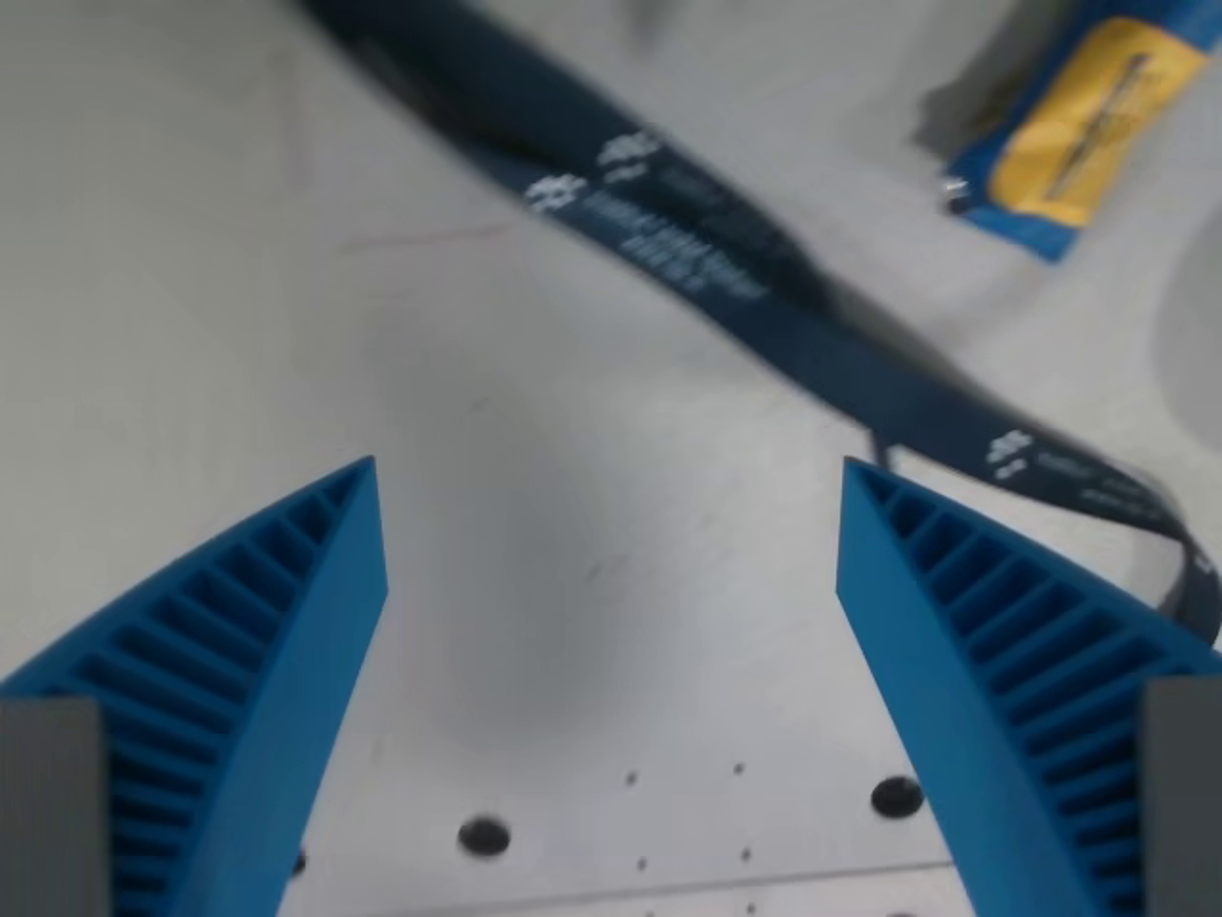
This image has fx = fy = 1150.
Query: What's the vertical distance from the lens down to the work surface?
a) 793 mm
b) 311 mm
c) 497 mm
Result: b
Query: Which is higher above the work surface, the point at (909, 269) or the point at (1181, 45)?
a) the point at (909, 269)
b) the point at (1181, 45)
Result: b
